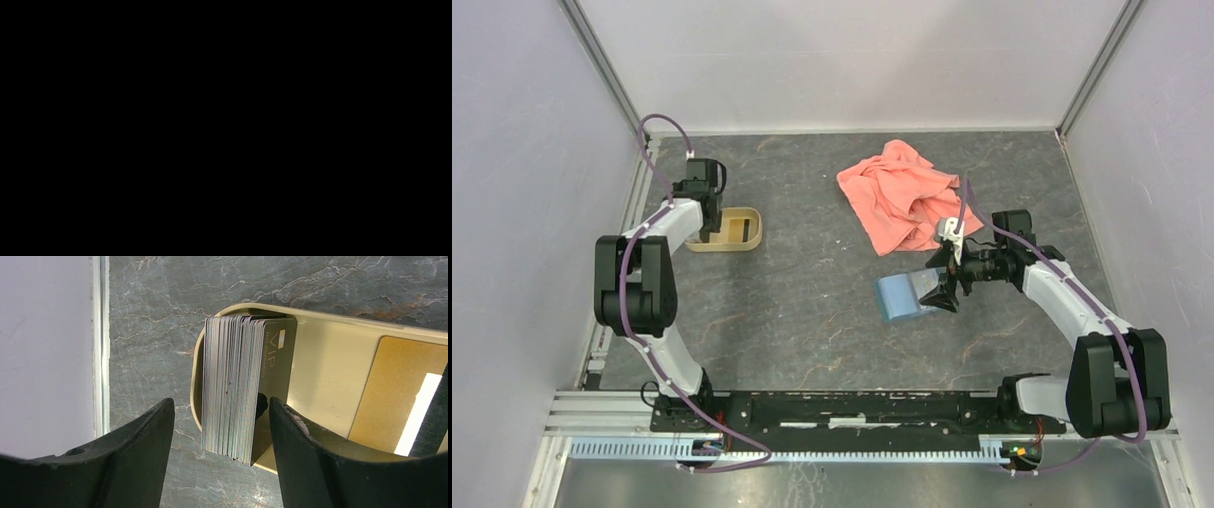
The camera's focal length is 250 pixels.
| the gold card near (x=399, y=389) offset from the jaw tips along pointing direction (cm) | 0.6 |
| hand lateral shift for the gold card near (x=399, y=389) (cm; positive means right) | 11.1 |
